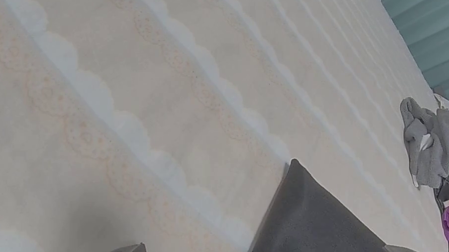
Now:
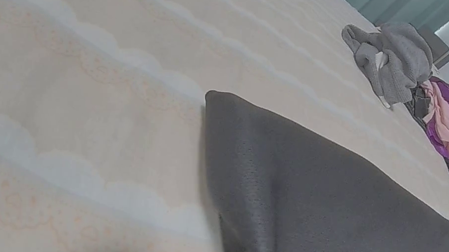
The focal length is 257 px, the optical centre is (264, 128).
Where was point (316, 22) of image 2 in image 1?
[382, 91]
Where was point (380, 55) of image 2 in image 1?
[427, 137]
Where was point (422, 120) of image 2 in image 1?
[442, 203]
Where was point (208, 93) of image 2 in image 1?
[292, 160]
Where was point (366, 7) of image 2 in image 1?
[431, 70]
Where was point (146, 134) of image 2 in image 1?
[251, 185]
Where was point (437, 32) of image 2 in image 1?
out of view
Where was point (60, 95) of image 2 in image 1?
[205, 143]
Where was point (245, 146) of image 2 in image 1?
[312, 214]
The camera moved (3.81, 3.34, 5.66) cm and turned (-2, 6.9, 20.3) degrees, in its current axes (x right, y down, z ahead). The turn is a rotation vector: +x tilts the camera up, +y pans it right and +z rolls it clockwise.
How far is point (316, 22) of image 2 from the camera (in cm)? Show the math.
Match in image 1: (382, 91)
Lens distortion: too large to triangulate
Estimated depth ≈ 42.1 cm
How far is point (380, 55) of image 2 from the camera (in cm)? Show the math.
Match in image 1: (427, 137)
Lens distortion: too large to triangulate
Estimated depth ≈ 43.5 cm
